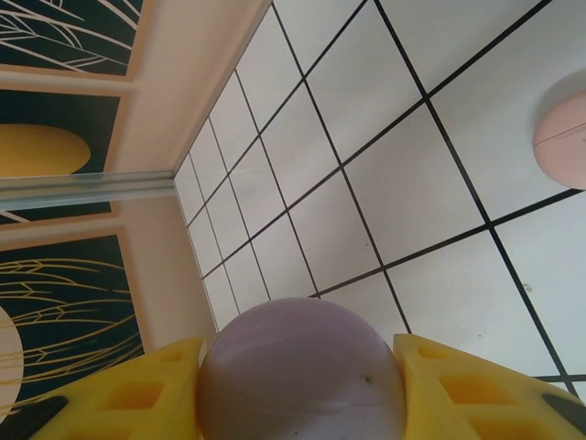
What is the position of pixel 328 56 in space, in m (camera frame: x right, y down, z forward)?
(0.033, -0.153, 0.329)

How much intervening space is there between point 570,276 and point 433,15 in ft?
0.62

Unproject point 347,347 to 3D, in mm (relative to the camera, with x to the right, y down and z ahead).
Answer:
(12, 27, 79)

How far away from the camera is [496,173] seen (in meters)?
0.23

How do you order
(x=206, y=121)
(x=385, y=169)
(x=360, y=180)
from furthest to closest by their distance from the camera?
1. (x=206, y=121)
2. (x=360, y=180)
3. (x=385, y=169)

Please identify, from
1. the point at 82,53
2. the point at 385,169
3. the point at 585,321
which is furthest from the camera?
the point at 82,53

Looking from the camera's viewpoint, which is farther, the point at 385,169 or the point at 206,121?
the point at 206,121

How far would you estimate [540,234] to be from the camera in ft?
0.70

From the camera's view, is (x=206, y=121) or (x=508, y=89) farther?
(x=206, y=121)

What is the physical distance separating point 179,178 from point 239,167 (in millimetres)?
223

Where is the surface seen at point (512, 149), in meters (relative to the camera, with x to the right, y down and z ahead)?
(0.135, -0.045, 0.220)

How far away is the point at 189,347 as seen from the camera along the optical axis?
83 mm

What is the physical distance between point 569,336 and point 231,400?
0.725 feet

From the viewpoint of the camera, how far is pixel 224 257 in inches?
22.13

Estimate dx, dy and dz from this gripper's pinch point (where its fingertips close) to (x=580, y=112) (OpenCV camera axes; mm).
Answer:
(139, -89, 83)

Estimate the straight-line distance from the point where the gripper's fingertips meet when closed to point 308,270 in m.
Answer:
0.31

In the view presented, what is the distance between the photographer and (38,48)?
383mm

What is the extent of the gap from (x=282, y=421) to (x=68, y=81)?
1.642 feet

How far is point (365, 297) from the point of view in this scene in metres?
0.34

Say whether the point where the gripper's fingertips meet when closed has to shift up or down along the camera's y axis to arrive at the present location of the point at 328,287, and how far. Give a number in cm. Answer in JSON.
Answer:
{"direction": "down", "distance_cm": 3.2}

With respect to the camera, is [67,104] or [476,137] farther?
[67,104]

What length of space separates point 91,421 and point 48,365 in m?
0.63

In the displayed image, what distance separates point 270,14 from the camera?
38.7cm

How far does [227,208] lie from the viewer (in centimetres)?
53.0

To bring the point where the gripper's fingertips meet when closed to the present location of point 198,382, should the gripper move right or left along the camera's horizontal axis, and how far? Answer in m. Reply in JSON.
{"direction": "left", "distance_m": 0.023}

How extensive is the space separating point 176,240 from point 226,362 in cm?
67.5

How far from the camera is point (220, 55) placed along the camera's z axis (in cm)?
47.4
